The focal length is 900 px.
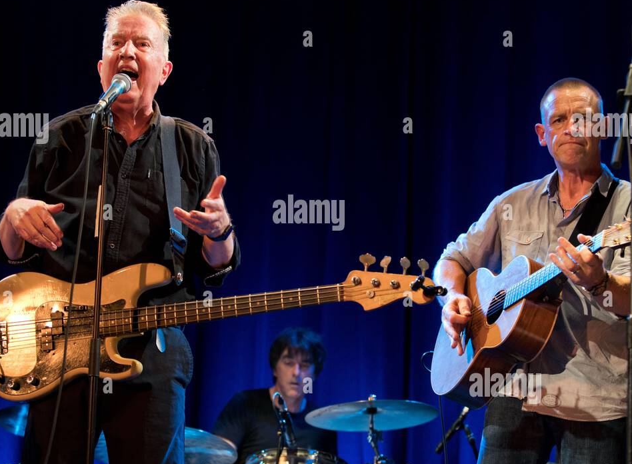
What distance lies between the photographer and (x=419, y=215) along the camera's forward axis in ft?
20.1

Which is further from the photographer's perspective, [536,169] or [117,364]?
[536,169]

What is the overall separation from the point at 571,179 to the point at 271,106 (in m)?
3.14

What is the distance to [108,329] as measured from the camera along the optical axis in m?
3.03

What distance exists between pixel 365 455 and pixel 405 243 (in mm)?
1466

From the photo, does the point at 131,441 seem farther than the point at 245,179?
No

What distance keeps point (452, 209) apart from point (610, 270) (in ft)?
9.44

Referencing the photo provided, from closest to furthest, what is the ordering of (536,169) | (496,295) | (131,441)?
(131,441) → (496,295) → (536,169)

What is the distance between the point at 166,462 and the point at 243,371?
11.2 ft

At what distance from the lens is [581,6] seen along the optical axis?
19.9 ft

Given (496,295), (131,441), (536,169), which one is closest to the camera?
(131,441)

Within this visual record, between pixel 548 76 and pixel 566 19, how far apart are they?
41cm

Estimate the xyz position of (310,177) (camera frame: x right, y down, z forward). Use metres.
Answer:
(-0.04, -0.38, 6.26)

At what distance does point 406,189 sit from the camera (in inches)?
241

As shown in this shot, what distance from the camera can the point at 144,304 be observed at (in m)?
3.15

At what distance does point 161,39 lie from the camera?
3.48m

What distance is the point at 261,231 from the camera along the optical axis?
6.29 metres

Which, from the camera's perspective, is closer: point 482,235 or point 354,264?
point 482,235

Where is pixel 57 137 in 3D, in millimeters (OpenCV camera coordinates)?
(-950, -348, 3288)

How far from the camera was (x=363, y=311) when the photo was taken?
6305mm

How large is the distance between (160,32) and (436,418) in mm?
3137

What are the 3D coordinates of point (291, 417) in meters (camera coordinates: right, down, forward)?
(-0.17, 1.22, 5.91)

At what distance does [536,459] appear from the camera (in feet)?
10.6
